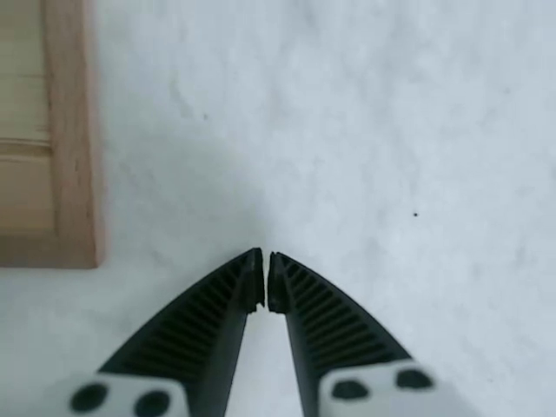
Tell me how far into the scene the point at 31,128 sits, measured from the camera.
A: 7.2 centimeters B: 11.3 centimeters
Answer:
B
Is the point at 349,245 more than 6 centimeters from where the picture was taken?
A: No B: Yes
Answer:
B
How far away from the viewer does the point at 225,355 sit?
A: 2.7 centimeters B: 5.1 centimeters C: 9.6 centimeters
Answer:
C
